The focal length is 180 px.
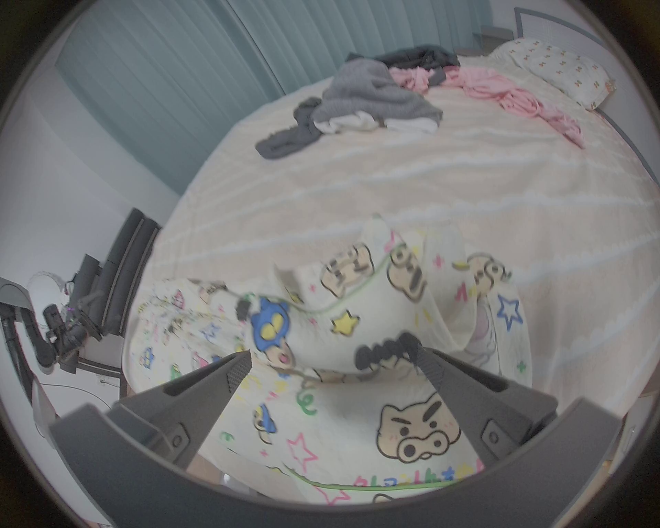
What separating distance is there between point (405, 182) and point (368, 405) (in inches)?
8.69

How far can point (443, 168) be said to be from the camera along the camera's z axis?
0.583 ft

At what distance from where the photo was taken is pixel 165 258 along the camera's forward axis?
37.6 centimetres

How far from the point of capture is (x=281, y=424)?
0.098 metres

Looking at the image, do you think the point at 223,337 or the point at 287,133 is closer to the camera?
the point at 223,337

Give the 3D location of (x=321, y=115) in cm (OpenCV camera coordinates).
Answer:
(-1.6, -28.5, 27.9)

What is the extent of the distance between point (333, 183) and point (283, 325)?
0.644ft

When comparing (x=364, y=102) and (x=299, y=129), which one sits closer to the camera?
(x=364, y=102)

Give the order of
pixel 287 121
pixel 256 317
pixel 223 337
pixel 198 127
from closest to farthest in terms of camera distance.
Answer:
pixel 256 317 → pixel 223 337 → pixel 287 121 → pixel 198 127

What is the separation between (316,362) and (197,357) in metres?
0.157

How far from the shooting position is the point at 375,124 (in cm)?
24.9

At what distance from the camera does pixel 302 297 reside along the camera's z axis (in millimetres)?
171

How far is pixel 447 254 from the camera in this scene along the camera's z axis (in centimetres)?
12.2

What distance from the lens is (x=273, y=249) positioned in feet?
0.721

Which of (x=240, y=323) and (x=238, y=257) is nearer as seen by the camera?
(x=240, y=323)

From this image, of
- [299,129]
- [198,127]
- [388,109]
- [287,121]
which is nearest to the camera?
[388,109]

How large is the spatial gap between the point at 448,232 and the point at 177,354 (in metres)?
0.339

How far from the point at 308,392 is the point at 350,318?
6.3 cm

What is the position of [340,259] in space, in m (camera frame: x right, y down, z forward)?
(0.011, -0.004, 0.174)

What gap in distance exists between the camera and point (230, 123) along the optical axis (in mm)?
1126

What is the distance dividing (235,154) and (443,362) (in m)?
0.707

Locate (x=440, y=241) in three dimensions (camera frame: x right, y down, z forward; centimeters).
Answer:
(9.0, -1.8, 13.0)

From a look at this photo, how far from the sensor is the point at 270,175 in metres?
0.317
